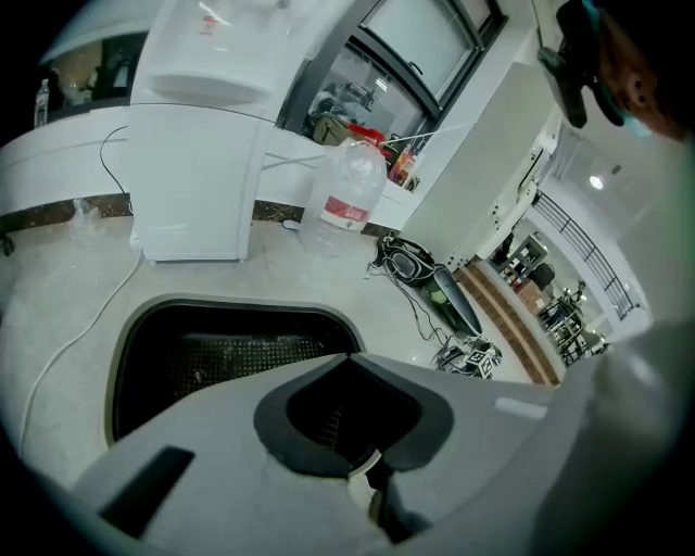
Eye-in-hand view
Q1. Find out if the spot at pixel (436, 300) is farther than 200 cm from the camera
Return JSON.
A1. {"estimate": false}

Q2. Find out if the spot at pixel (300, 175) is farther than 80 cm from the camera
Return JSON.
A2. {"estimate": false}

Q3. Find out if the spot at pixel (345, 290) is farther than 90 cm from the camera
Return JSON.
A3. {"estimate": false}

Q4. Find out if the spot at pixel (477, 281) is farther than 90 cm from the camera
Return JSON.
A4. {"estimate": true}

